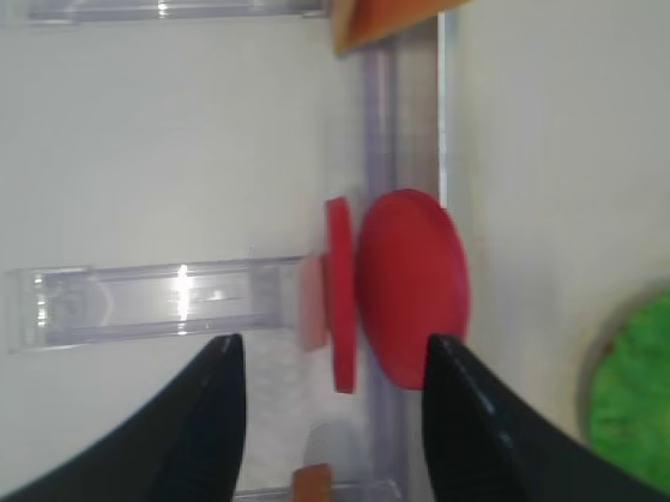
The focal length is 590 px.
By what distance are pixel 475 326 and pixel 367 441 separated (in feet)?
0.255

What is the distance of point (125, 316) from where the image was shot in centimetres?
28.2

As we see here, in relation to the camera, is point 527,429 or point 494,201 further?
point 494,201

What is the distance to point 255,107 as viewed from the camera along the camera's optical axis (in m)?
0.278

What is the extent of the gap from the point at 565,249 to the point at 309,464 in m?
0.164

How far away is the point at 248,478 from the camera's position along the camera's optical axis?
293 millimetres

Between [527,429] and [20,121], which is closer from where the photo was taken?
[527,429]

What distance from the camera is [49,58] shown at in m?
0.271

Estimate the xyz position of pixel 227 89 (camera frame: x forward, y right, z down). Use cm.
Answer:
(27.6, -5.1, -7.7)

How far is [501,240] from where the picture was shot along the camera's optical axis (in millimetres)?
290

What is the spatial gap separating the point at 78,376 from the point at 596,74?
28.8 cm

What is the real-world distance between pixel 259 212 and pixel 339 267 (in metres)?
0.082

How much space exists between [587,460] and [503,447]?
10 mm

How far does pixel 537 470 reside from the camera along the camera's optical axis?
0.239ft

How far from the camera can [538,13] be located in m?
0.280

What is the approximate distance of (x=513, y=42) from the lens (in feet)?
0.922

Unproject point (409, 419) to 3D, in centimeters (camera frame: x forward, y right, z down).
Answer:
(29.5, 3.7, 8.3)

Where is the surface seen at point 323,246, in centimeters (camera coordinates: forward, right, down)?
(28.5, -0.6, -0.2)

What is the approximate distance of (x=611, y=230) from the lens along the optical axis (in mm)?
291

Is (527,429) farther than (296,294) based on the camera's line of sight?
No
